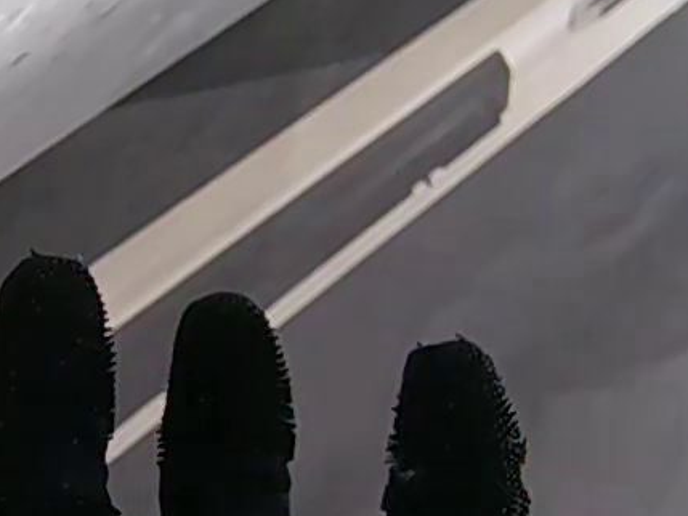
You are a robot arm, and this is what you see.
Which is the far one, the spot at 645,395 or the spot at 105,183?
the spot at 645,395
Is the spot at 615,463 located more distant from the camera compared to the spot at 212,23? Return a boolean.
true
So how far away from us is the spot at 90,234 in this picture? In cm, please.
52.0 cm
